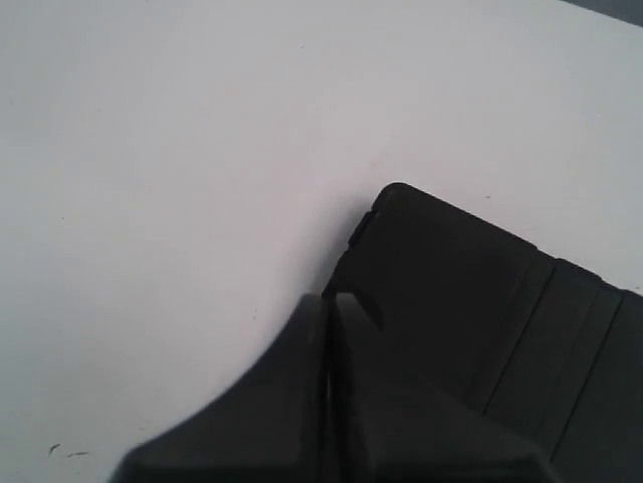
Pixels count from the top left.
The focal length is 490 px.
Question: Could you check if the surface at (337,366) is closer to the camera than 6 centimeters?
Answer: No

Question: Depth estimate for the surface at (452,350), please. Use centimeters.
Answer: 27.2 centimeters

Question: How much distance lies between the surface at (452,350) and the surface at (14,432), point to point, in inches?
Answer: 11.8 inches

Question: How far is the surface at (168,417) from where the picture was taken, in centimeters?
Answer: 33.5 centimeters

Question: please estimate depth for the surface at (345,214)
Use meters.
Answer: 0.363 meters

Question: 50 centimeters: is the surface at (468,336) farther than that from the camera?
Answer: No

